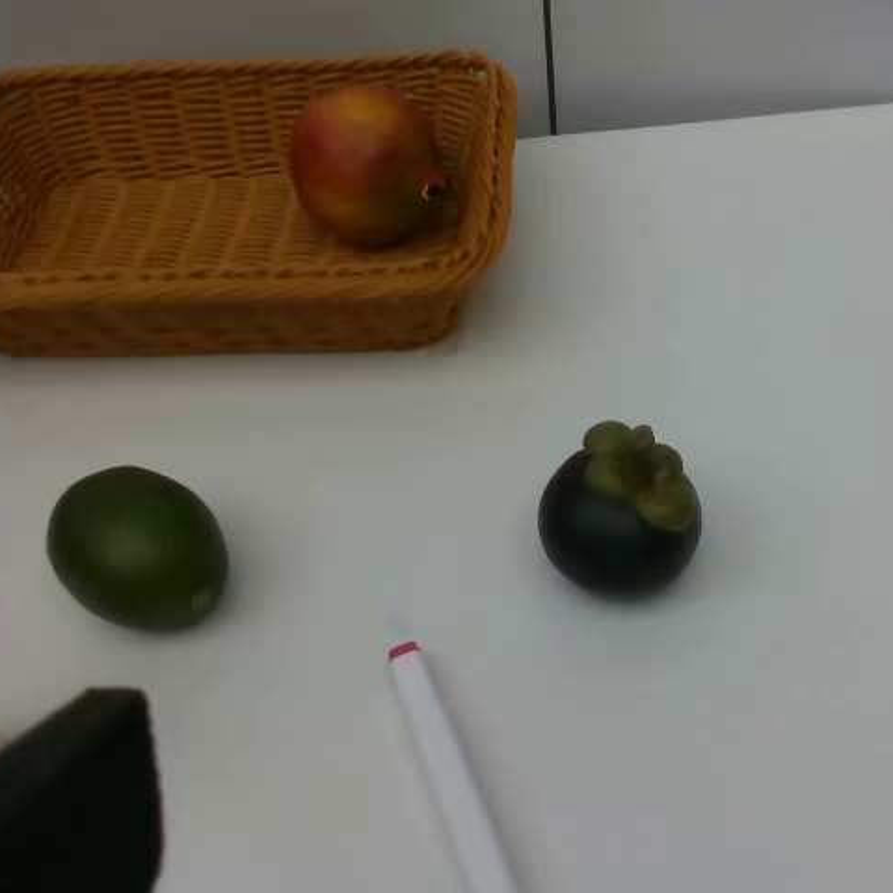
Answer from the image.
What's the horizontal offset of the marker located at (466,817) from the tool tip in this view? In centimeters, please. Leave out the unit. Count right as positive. -2.9
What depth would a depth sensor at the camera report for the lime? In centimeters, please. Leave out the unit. 40.6
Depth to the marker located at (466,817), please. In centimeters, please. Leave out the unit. 36.8
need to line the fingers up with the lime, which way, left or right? left
